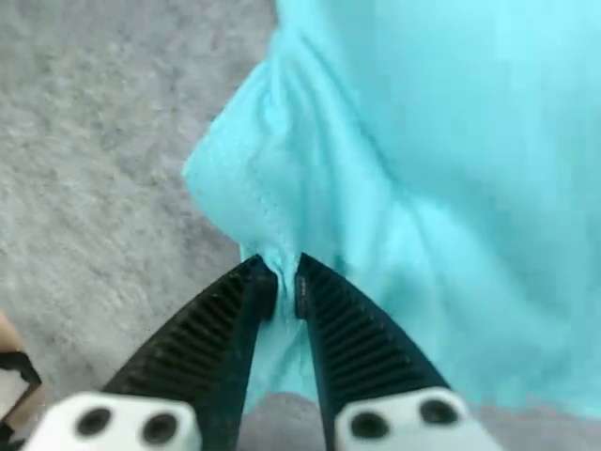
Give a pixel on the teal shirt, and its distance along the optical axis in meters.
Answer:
(422, 189), 0.122 meters

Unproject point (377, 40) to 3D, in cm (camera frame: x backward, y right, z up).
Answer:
(-10.4, 2.0, 4.3)

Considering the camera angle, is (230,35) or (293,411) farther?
(293,411)

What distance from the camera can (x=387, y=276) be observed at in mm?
134

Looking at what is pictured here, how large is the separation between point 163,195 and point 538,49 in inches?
4.30

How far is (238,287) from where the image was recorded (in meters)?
0.116

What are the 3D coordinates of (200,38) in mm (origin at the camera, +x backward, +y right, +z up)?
(-109, -24, 46)

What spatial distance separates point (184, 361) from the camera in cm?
9.0

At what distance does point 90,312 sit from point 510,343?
15.2cm

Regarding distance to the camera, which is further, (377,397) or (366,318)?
(366,318)

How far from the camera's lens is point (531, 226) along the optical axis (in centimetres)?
12.0

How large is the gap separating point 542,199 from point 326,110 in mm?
63

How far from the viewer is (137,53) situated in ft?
0.371

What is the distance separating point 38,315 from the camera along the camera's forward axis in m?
0.169

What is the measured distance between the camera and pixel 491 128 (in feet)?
0.359

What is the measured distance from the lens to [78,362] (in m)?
0.181

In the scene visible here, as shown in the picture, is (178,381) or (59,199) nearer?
(178,381)

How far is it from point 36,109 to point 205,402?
0.323ft
